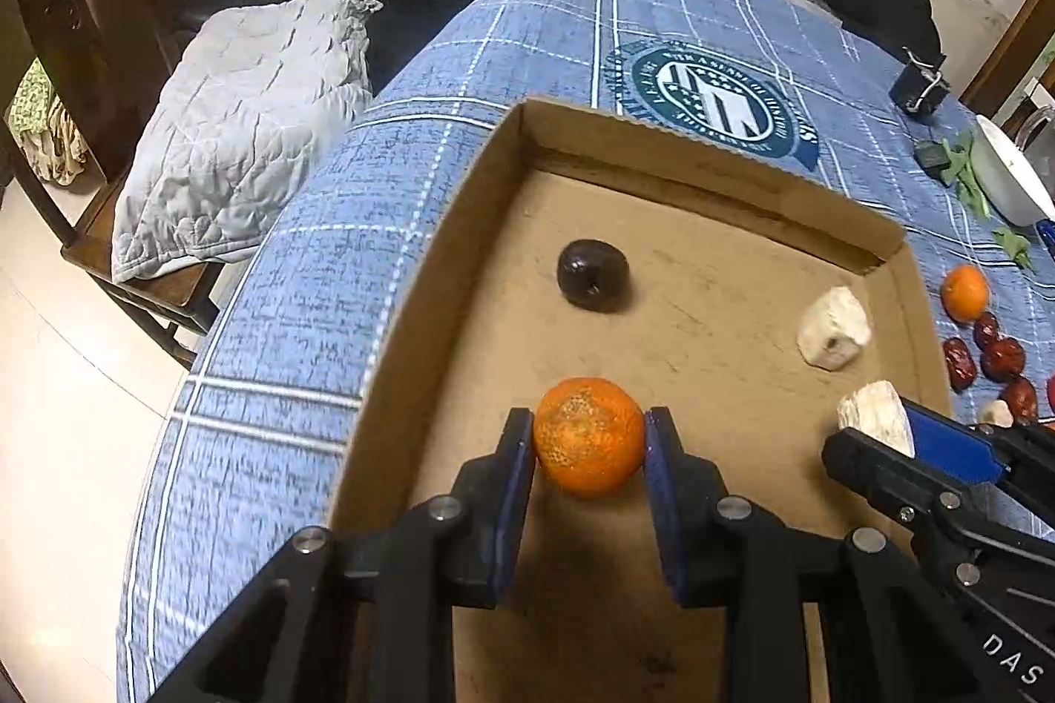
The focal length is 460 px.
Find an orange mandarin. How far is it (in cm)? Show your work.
Pixel: (589, 435)
Endpoints: (534, 437), (645, 437)
Size in pixels = 645 − 534 = 111 px
Actual size ≈ 2.7 cm
Distance = focal length × actual size / size in pixels = 460 × 2.7 / 111 = 11.2 cm
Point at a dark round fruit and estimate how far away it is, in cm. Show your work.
Pixel: (591, 274)
Endpoints: (556, 276), (628, 276)
Size in pixels = 628 − 556 = 72 px
Actual size ≈ 2.5 cm
Distance = focal length × actual size / size in pixels = 460 × 2.5 / 72 = 16.0 cm
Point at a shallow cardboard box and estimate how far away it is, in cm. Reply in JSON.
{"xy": [444, 266], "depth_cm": 13.3}
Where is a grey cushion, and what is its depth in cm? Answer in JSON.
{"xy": [245, 118], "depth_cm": 39.1}
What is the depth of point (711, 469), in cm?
9.2
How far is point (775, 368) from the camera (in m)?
0.170
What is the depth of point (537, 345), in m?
0.154
